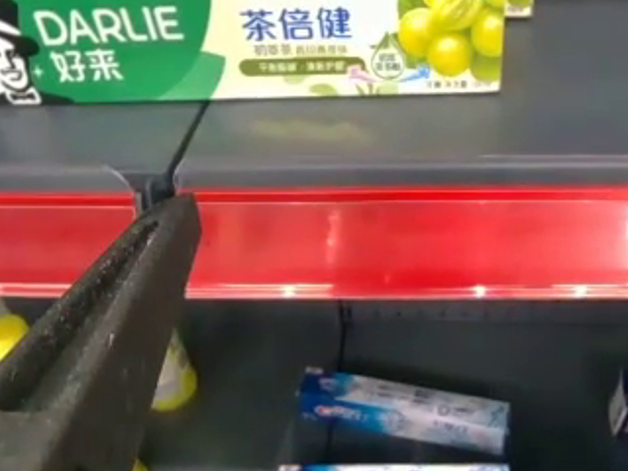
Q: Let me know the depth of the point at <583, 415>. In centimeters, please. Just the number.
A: 60.5
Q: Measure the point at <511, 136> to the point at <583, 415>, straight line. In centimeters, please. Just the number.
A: 47.5
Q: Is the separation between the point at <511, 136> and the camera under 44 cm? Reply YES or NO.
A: YES
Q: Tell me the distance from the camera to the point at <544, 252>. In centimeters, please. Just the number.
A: 21.9
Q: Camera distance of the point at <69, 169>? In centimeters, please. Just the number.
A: 25.0
